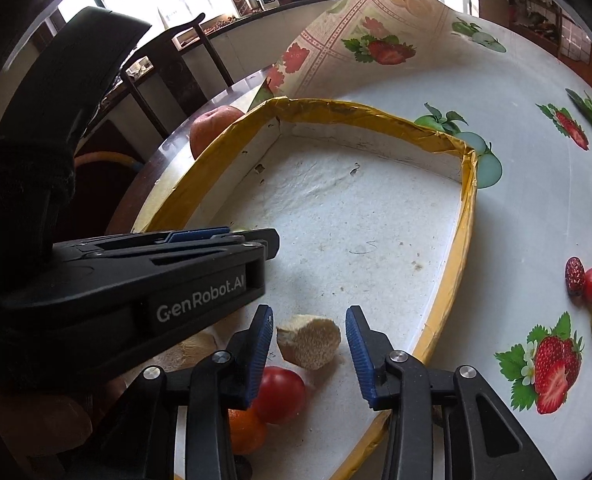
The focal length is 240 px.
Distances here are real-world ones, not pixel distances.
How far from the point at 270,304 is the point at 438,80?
0.912 feet

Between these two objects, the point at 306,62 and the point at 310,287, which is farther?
the point at 306,62

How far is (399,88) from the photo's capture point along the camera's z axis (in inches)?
7.84

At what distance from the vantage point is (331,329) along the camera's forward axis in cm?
11.3

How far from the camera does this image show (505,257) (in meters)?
0.117

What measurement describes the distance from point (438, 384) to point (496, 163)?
0.185 meters

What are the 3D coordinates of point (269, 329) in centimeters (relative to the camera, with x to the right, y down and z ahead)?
(-1.3, 4.2, 10.6)

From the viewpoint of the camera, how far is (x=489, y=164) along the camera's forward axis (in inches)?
5.67

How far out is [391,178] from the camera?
16.9 centimetres

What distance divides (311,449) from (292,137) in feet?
0.823

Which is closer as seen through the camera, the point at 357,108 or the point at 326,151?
the point at 357,108

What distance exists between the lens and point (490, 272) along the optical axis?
11.7 cm

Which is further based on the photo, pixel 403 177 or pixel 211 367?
pixel 403 177

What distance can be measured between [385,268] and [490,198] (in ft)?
0.347

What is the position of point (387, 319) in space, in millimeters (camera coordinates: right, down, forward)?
(52, 45, 124)

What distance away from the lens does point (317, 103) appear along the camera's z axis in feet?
0.583

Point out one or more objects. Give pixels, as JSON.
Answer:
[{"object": "strawberry-print cloth", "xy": [535, 216]}]

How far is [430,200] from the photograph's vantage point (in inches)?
5.93
